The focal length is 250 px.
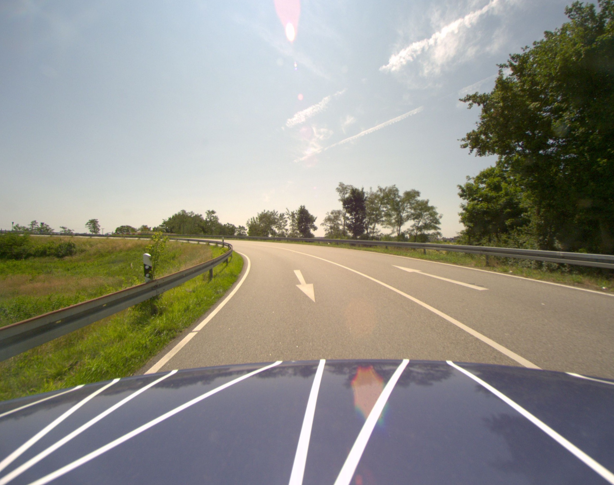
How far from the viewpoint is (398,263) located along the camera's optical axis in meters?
11.7

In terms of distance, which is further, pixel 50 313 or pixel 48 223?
pixel 48 223

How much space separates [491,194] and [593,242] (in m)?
16.1

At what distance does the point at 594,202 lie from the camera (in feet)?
25.3

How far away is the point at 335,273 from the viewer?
9.91 m

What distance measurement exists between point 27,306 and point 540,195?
24840 millimetres

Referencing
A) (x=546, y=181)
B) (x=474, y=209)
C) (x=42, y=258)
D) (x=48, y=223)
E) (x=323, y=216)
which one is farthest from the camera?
(x=48, y=223)

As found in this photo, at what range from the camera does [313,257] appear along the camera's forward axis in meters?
16.0

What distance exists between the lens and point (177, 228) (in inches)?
2834

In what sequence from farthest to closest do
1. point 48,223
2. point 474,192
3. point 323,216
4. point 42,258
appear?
point 48,223 → point 42,258 → point 323,216 → point 474,192

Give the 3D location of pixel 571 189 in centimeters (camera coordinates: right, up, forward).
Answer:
(982, 196, 841)

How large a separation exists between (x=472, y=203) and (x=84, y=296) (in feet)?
104

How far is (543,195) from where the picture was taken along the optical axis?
31.1 ft

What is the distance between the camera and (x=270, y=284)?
848cm

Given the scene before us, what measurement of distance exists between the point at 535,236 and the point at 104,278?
3328 cm

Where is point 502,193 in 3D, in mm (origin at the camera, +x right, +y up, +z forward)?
(18029, 4520, 21337)

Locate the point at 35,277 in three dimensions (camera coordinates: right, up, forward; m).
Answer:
(-29.21, -3.73, 28.89)

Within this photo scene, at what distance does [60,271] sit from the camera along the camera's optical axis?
32501 mm

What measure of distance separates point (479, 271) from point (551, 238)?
4723 mm

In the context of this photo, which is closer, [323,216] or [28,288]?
[28,288]

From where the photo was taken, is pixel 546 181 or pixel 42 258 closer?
pixel 546 181

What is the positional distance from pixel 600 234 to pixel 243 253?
20.9m

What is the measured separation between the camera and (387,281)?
790 cm
